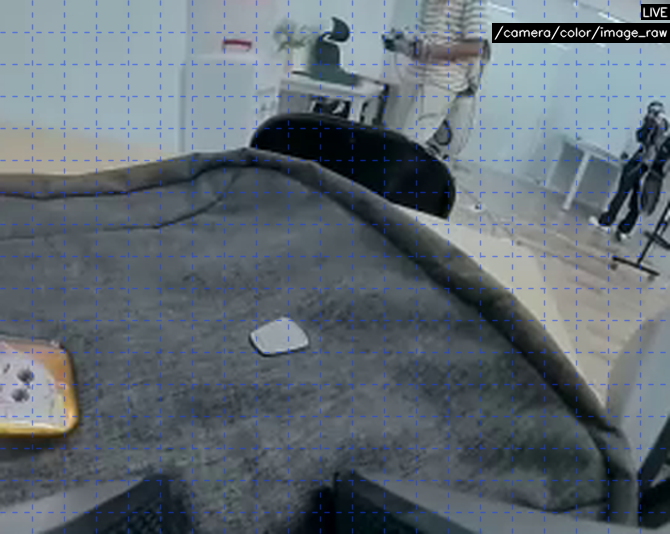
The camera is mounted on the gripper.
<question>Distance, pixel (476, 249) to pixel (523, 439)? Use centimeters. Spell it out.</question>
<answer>twenty-five centimetres</answer>
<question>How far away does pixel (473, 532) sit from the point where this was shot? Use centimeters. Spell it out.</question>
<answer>six centimetres</answer>
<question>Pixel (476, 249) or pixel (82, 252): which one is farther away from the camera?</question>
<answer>pixel (476, 249)</answer>
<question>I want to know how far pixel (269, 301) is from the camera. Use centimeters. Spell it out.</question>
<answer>fourteen centimetres</answer>
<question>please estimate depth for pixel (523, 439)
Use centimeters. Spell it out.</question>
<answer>thirteen centimetres</answer>
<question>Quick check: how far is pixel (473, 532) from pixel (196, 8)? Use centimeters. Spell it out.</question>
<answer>one hundred thirty-seven centimetres</answer>
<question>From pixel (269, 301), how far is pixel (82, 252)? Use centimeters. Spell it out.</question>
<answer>eight centimetres</answer>
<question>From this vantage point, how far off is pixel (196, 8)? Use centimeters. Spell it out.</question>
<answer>one hundred two centimetres</answer>
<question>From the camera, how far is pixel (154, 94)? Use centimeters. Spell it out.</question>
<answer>one hundred one centimetres</answer>
